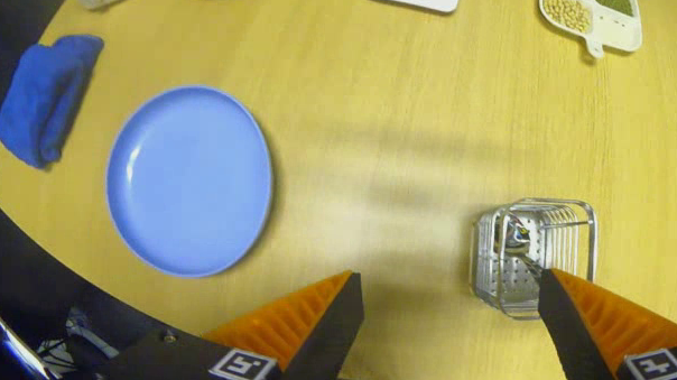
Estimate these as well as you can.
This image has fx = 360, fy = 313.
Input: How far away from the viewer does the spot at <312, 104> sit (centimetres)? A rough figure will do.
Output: ~36 cm.
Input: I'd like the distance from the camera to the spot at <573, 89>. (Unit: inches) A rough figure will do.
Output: ~13 in.
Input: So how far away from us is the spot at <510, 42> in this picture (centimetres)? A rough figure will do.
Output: ~34 cm.
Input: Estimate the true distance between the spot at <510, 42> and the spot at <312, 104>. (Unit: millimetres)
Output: ~239 mm.
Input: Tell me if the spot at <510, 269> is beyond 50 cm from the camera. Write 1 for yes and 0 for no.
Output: 0
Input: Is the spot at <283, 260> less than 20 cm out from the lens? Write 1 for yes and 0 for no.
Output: 0
